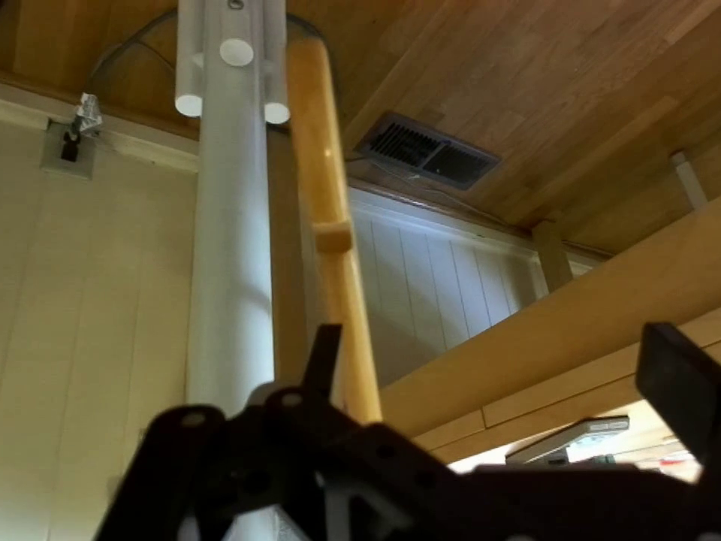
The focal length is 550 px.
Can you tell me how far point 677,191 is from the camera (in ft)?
4.804

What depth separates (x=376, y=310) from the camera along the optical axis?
1174 mm

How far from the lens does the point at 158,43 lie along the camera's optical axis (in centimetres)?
91.3

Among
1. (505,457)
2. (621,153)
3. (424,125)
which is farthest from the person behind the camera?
(621,153)

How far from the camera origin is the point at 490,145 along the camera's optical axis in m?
1.225

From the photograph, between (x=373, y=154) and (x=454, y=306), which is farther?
(x=454, y=306)

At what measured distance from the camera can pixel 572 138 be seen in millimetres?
1236

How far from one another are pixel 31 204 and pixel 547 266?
3.983 ft

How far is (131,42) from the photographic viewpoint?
87.9 cm

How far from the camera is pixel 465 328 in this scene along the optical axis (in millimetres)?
1297

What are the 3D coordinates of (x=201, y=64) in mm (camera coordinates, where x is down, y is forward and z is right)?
(-127, 349, -98)

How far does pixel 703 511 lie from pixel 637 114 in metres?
1.304

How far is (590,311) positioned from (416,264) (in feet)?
2.982

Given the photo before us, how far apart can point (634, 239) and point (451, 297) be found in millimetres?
732

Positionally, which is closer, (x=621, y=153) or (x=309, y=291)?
(x=309, y=291)

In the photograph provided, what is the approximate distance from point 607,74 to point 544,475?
3.824 feet

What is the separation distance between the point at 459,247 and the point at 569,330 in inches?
40.21

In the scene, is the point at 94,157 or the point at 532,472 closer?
the point at 532,472

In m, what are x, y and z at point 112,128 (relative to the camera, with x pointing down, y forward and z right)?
(-0.253, 1.010, -0.440)

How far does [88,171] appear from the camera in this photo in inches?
38.09

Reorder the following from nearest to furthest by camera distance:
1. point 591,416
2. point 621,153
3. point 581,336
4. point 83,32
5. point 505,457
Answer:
1. point 591,416
2. point 581,336
3. point 505,457
4. point 83,32
5. point 621,153

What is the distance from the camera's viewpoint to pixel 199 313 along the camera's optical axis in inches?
10.32

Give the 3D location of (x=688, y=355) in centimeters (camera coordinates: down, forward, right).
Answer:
(2.1, 13.0, 8.0)
